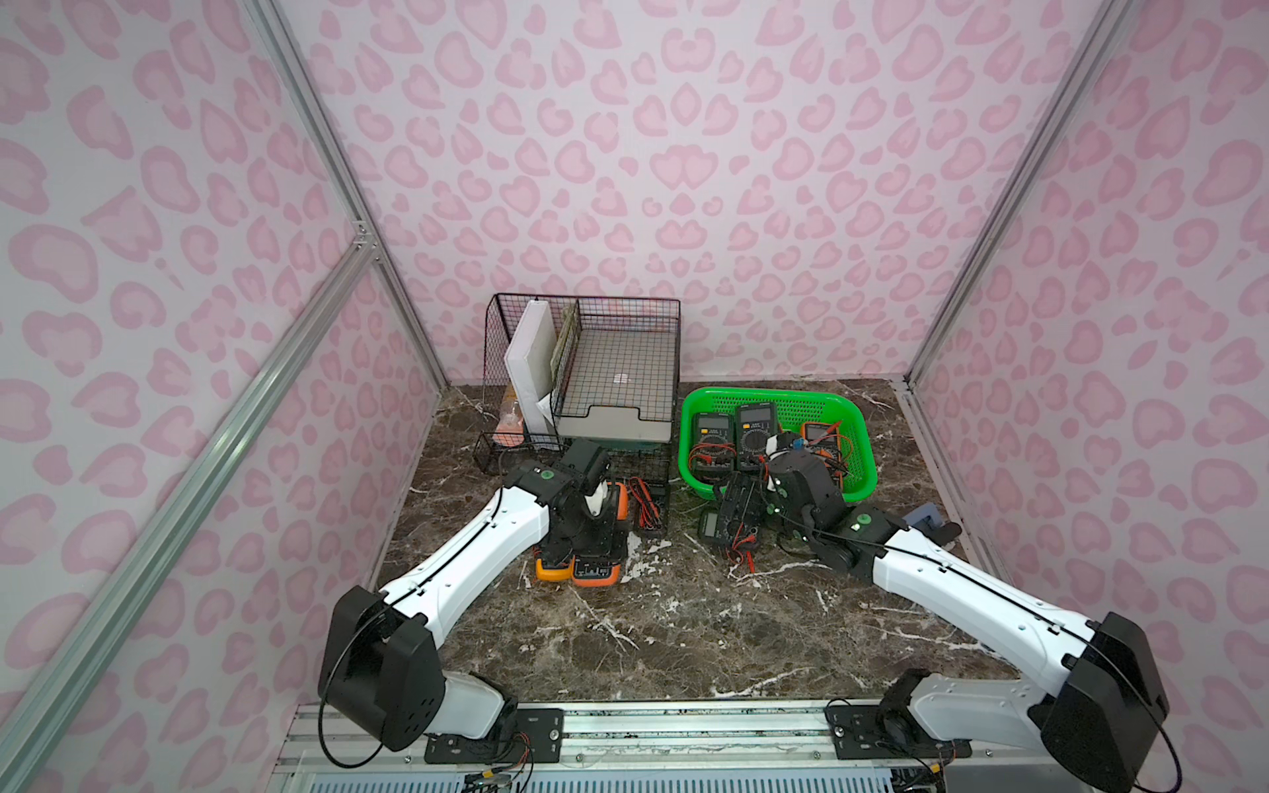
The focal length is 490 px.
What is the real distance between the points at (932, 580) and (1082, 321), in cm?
59.5
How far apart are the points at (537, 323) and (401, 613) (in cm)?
64.9
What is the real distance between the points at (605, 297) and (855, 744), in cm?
91.2
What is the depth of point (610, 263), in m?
1.032
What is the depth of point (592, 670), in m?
0.816
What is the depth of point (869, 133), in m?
0.847
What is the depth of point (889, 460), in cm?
107.5
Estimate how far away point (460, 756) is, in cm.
73.3
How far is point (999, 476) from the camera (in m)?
0.991
